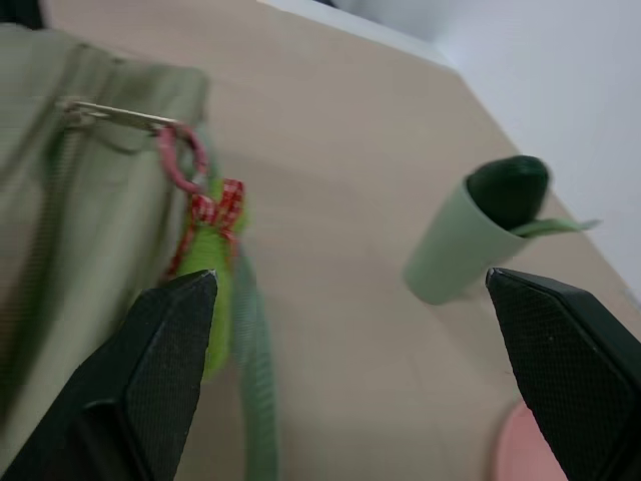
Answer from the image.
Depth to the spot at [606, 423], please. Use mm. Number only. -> 62
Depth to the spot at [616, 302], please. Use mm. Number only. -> 464
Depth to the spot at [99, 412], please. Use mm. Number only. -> 56
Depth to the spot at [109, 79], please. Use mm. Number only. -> 152
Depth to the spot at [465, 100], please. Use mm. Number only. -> 729
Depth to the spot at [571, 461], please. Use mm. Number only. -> 70
